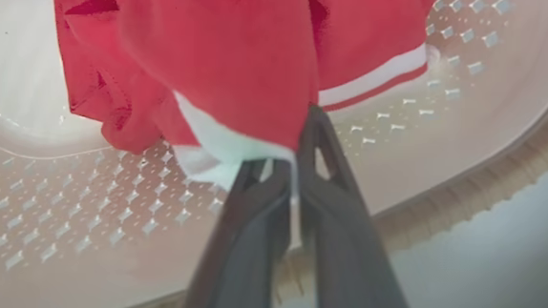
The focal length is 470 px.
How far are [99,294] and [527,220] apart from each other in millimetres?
288

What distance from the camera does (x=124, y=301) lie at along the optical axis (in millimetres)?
147

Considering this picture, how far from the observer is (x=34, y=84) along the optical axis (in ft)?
0.85

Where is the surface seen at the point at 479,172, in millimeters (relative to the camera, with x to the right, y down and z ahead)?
(66, 6, 150)

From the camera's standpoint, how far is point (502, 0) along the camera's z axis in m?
0.19

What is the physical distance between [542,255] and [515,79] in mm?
216

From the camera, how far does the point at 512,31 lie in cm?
18.5

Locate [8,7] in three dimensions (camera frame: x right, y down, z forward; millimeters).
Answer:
(-139, -77, 245)

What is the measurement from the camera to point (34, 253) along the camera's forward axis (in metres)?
0.19

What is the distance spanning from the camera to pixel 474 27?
20.8 centimetres

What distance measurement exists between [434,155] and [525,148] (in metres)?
0.03

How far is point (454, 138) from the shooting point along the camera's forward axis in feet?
0.56

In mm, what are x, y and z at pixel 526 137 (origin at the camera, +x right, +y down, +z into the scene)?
(84, -5, 151)

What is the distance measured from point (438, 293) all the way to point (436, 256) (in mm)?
29

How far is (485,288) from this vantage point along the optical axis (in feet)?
1.13

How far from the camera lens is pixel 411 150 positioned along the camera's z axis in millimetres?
176

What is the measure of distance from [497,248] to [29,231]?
29.1cm
